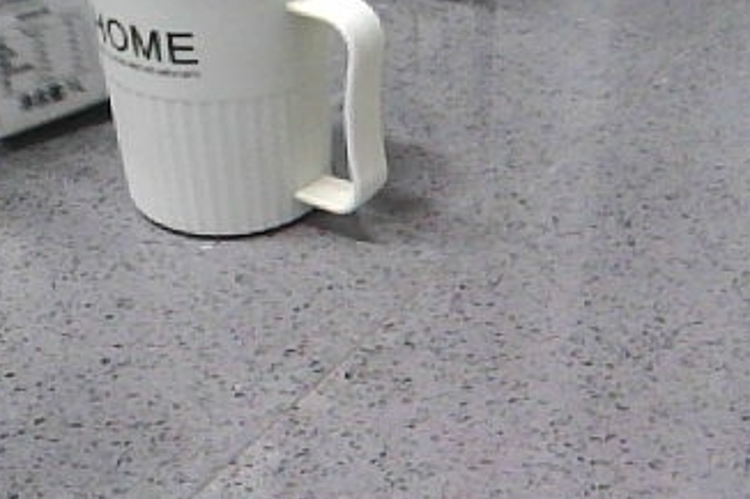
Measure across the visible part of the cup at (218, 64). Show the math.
Actual size ≈ 9.2 cm
Edges: (108, 88), (381, 31)
Size in pixels = √((381 - 108)² + (88 - 31)²) = 279 px
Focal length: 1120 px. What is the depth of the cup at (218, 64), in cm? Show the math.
Distance from the camera = focal length · actual size / size in pixels = 1120 · 9.2 / 279 = 36.9 cm
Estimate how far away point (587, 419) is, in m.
0.323
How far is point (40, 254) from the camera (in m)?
0.389
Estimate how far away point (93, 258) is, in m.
0.386
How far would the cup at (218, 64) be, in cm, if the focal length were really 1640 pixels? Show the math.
Distance from the camera = focal length · actual size / size in pixels = 1640 · 9.2 / 279 = 54.1 cm
